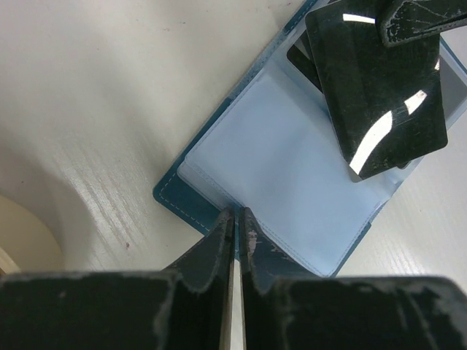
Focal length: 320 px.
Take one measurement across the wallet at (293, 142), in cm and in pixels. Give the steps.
Actual size ≈ 10.1 cm
Opposite edges: (230, 92), (379, 210)
Size in the image = √((379 − 230)² + (210 − 92)²) = 190 px
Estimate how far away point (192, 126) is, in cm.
14.8
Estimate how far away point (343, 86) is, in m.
0.147
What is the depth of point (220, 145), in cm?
14.5
